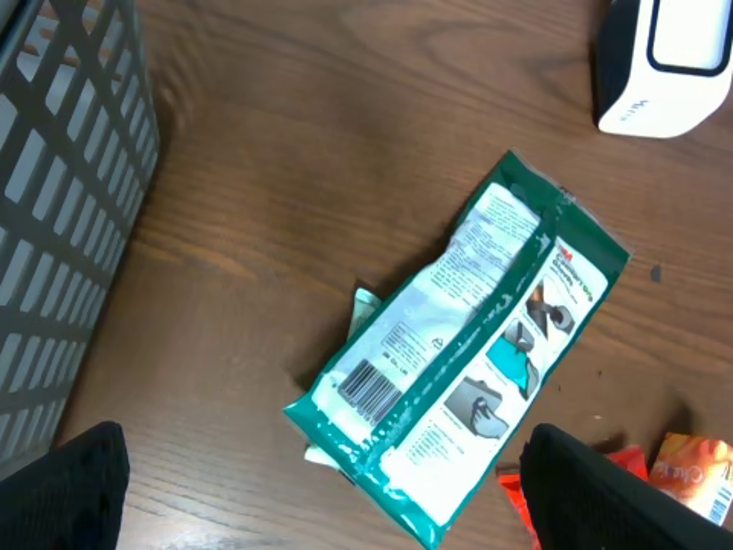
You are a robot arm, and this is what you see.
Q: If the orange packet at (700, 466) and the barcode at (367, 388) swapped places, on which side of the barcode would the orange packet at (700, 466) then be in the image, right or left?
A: left
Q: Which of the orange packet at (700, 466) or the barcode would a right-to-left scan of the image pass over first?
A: the orange packet
